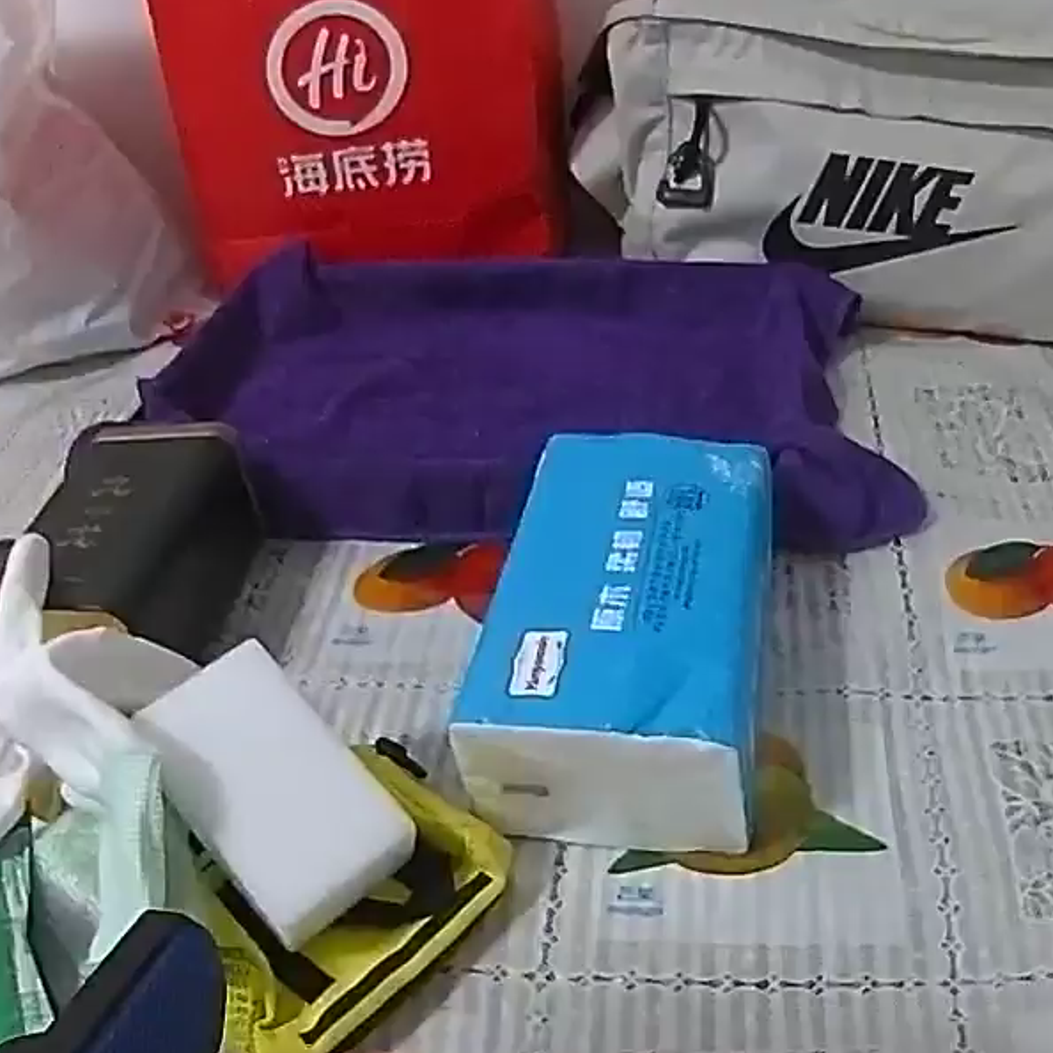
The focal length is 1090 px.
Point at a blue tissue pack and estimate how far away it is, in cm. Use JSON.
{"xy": [601, 720], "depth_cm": 31.6}
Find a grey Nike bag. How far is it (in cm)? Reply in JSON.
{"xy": [977, 176], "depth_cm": 55.1}
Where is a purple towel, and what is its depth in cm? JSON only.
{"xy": [396, 399], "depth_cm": 55.2}
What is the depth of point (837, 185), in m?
0.557
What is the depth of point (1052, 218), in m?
0.559
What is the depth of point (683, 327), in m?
0.590
